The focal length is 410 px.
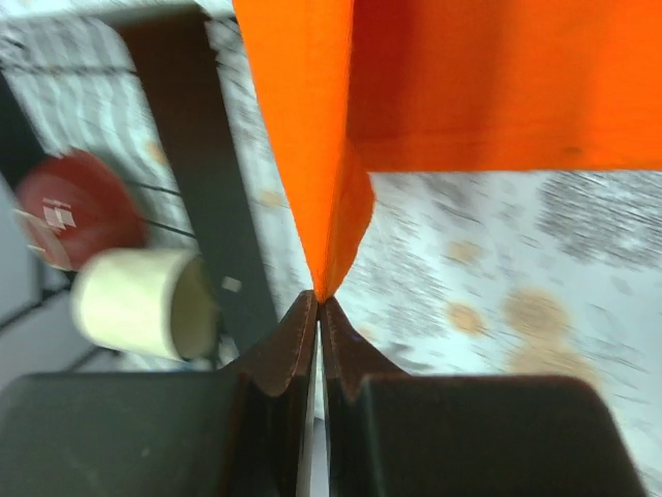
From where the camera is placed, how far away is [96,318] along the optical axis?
305 millimetres

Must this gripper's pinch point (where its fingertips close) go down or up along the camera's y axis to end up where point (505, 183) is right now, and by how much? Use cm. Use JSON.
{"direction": "up", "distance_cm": 4.9}

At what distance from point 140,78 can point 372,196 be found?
0.126 m

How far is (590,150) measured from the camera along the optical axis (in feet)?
0.520

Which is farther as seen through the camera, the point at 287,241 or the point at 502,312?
the point at 287,241

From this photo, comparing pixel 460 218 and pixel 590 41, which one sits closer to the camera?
pixel 590 41

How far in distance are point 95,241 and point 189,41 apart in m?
0.211

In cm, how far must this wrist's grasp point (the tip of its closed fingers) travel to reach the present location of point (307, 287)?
15.5

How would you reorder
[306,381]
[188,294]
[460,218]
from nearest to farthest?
1. [306,381]
2. [460,218]
3. [188,294]

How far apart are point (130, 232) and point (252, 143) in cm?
16.4

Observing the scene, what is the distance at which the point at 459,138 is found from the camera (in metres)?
0.183

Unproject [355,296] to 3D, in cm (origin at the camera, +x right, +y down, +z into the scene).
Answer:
(2.2, 3.0, 28.0)

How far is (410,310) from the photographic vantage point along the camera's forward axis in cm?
25.8

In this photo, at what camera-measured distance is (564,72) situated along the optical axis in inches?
5.91

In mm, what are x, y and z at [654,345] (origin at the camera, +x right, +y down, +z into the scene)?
(152, 43, 184)

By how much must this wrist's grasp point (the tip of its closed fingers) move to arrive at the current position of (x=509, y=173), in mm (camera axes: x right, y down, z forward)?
(85, -53, 32)

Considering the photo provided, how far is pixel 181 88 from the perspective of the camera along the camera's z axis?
19.4 cm

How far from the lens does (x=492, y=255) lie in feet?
0.676

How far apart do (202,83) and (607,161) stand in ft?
0.608

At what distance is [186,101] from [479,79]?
0.445 ft

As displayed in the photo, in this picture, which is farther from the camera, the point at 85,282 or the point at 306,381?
the point at 85,282

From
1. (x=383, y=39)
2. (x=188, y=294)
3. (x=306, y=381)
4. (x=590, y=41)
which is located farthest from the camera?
(x=188, y=294)

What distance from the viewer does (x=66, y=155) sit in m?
0.353

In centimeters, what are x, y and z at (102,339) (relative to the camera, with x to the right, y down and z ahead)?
(-17.2, 6.8, 31.5)

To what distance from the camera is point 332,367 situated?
81 mm

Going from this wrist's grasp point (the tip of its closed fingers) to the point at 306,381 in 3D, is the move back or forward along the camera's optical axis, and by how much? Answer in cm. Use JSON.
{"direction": "back", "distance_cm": 7.7}

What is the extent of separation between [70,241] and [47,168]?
6.9 centimetres
